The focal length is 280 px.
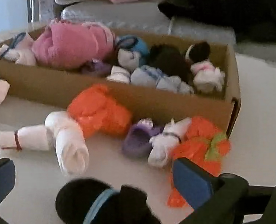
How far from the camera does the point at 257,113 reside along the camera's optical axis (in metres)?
0.327

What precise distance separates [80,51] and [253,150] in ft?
0.778

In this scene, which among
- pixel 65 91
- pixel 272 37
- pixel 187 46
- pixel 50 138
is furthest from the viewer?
pixel 272 37

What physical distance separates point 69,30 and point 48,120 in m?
0.152

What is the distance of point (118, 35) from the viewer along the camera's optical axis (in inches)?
18.17

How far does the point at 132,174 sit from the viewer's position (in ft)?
0.720

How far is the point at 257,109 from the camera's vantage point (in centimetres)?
34.0

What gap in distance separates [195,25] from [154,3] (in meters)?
0.439

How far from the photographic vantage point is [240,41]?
110.8 centimetres

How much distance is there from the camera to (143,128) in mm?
247

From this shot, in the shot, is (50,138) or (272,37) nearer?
(50,138)

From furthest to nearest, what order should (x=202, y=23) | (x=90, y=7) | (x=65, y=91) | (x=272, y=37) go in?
1. (x=90, y=7)
2. (x=202, y=23)
3. (x=272, y=37)
4. (x=65, y=91)

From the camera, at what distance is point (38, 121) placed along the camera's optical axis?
0.897 ft

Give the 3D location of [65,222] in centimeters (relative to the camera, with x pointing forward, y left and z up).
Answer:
(15.7, 4.3, -6.9)

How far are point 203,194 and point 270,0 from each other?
4.185ft

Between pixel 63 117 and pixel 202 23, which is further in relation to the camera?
pixel 202 23

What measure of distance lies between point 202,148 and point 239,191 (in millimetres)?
119

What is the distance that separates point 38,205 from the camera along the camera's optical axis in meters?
0.179

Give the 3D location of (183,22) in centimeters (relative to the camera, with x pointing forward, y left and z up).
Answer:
(121.5, -21.7, 40.1)

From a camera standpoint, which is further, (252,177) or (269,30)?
(269,30)

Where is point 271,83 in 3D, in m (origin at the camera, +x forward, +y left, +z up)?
(0.426, -0.225, 0.043)

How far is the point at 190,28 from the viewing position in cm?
119.1

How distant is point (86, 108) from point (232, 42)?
3.371ft
